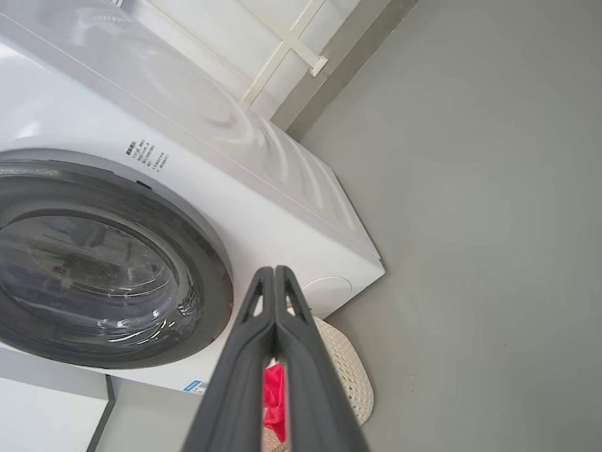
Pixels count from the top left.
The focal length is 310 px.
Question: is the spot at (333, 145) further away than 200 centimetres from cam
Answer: no

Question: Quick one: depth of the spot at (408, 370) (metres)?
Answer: 0.536 metres

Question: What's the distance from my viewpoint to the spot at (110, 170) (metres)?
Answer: 0.375 metres

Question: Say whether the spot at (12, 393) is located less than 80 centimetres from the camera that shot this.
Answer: no

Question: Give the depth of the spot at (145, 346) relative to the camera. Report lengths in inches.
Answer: 23.2 inches

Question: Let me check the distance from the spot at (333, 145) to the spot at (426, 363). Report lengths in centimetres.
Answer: 76.8 centimetres

